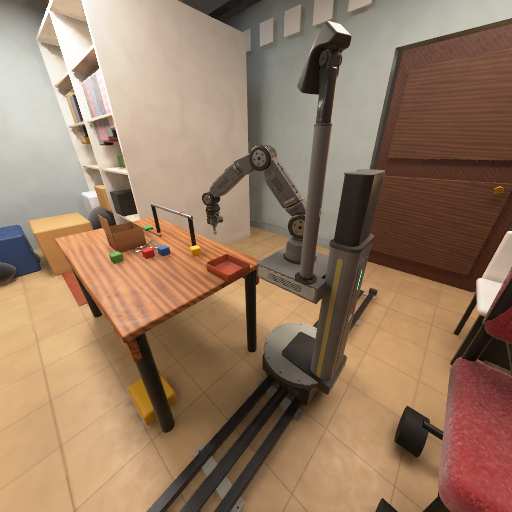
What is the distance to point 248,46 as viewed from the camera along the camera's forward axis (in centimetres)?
286.4

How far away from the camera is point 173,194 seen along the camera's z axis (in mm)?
2421

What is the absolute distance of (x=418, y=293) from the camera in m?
2.158

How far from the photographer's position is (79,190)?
3374mm

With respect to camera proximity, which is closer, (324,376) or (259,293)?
(324,376)

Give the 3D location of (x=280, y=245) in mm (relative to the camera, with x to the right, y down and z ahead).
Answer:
(374, -160, 3250)

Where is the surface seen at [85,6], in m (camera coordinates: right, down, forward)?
(-1.224, -1.791, 1.529)

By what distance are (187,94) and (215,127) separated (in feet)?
1.421

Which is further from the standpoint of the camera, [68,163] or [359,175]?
[68,163]

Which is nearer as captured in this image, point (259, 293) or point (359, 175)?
point (359, 175)

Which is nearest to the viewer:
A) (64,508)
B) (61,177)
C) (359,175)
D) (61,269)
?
(359,175)

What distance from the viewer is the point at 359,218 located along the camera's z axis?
72.0 cm

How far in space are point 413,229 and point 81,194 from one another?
4498mm

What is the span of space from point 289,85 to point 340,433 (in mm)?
3518

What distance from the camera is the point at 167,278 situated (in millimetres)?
1085

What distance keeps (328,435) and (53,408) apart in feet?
5.078

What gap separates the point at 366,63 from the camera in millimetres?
2161

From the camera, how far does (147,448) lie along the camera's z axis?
106.0 centimetres

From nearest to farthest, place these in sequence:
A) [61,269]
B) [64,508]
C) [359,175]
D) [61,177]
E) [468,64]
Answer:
[359,175]
[64,508]
[468,64]
[61,269]
[61,177]

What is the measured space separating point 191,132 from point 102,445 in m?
2.658

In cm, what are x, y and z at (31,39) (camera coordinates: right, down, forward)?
(-275.8, -265.9, 261.7)

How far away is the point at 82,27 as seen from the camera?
7.095ft

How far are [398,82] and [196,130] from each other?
205.7 centimetres
